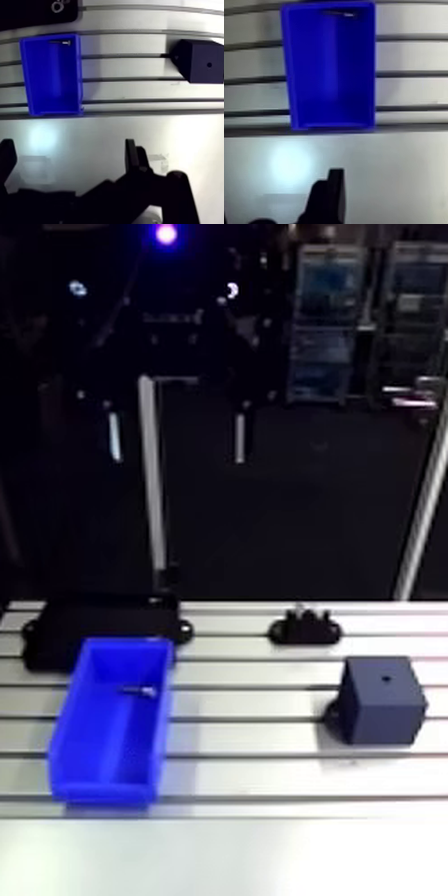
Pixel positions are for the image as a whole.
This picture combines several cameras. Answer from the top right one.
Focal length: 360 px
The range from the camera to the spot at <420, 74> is 18.7 in.
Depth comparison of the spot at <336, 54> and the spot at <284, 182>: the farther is the spot at <284, 182>.
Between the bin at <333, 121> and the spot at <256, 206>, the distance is 8.4 in.
